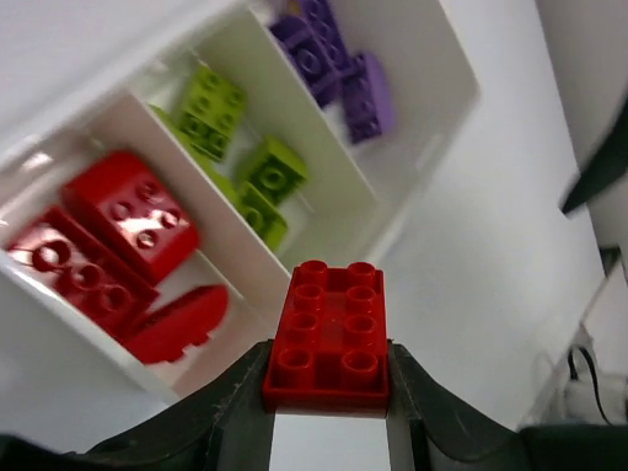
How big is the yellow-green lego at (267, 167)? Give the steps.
Real size ≈ 3.3 cm
Edge pixels: (252, 153), (292, 191)
Size in pixels = √((292 − 252)² + (191 − 153)²) = 55 px
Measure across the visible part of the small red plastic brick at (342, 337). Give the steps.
Real size ≈ 3.1 cm
Edge pixels: (277, 334), (386, 340)
Size in pixels = √((386 − 277)² + (340 − 334)²) = 109 px
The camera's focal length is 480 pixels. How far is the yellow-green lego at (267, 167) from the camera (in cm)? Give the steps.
Depth = focal length × real size ÷ size in pixels = 480 × 3.3 ÷ 55 = 28.8 cm
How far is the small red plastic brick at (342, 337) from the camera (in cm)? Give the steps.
Depth = focal length × real size ÷ size in pixels = 480 × 3.1 ÷ 109 = 13.7 cm
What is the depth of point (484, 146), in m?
0.53
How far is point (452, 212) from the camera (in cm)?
47.9
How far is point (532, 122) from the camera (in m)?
0.62
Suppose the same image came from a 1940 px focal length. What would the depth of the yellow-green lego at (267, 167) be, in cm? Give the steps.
Depth = focal length × real size ÷ size in pixels = 1940 × 3.3 ÷ 55 = 116.4 cm
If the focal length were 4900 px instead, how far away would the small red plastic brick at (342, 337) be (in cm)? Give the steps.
Depth = focal length × real size ÷ size in pixels = 4900 × 3.1 ÷ 109 = 139.4 cm
